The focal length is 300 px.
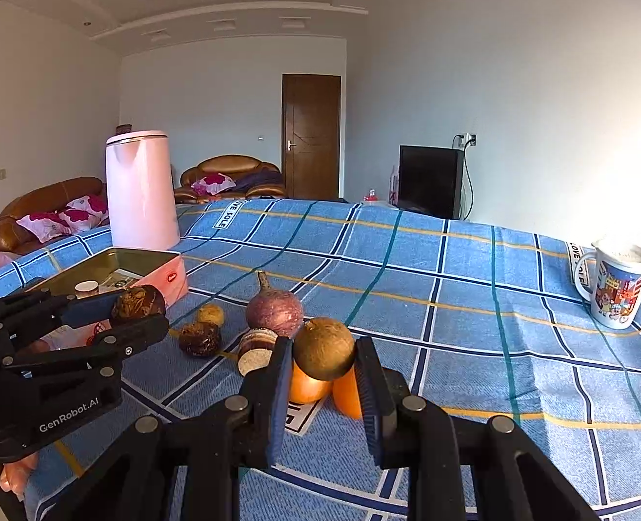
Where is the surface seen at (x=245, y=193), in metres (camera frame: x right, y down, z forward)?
(-0.888, -0.791, 3.408)

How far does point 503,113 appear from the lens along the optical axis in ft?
3.992

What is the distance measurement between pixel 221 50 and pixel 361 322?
4.810m

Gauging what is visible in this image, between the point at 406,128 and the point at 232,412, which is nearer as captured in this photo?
the point at 232,412

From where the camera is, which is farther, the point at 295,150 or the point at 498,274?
the point at 295,150

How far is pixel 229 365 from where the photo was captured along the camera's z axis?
224 mm

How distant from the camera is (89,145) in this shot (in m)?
2.877

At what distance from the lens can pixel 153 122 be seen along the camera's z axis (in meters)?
3.683

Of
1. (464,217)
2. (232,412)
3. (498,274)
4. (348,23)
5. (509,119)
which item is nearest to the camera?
(232,412)

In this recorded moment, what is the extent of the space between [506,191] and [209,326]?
5.117ft

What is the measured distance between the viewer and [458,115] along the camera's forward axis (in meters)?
1.617

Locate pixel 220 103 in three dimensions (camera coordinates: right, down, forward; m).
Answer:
(-1.474, -2.324, 3.815)

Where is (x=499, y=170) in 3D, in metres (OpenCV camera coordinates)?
(0.947, -0.482, 1.338)

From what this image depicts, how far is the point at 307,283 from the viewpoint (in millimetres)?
369

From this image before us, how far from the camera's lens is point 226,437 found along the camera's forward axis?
0.200 feet

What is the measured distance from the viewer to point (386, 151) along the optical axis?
9.365 ft

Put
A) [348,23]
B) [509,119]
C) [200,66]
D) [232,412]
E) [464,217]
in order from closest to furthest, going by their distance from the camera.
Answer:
[232,412]
[509,119]
[464,217]
[348,23]
[200,66]

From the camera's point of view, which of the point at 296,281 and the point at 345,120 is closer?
the point at 296,281

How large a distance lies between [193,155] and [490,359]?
4.593 m

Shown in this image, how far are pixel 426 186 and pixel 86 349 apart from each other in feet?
6.472

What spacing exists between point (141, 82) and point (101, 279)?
188.44 inches

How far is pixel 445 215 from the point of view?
1640 millimetres

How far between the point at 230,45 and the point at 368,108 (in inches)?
94.07
